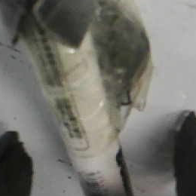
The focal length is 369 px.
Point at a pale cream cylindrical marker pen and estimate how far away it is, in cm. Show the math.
Location: (89, 128)
Opposite edges: (41, 89), (149, 40)
Apparent size = sqrt((149 - 41)^2 + (89 - 40)^2) = 119 px
True size: about 3.1 cm
Distance from the camera = focal length * true size / apparent size = 369 * 3.1 / 119 = 9.6 cm
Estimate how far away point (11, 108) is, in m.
0.127
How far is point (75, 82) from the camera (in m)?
0.086
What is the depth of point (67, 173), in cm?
14.1
